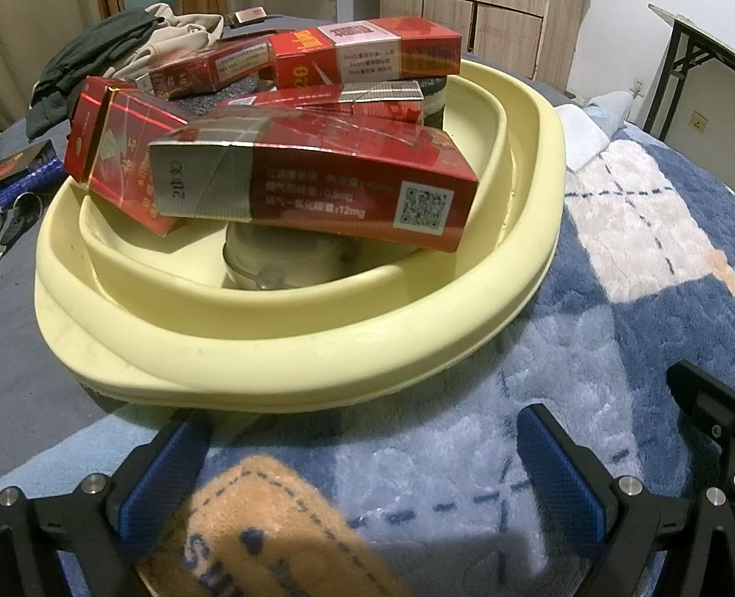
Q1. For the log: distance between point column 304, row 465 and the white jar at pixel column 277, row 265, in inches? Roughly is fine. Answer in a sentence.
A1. The real-world distance between point column 304, row 465 and the white jar at pixel column 277, row 265 is approximately 2 inches.

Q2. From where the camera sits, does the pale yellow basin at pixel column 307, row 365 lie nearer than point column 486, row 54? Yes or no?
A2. Yes

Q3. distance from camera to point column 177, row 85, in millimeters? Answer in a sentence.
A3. Measured from the camera, point column 177, row 85 is 157 millimeters away.

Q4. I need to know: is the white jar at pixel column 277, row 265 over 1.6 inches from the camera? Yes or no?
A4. Yes

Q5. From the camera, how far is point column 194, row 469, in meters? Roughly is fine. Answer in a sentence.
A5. The z-distance from the camera to point column 194, row 469 is 0.09 meters.

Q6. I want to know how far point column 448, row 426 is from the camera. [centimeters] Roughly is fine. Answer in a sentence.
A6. The camera sees point column 448, row 426 at a depth of 10 centimeters.

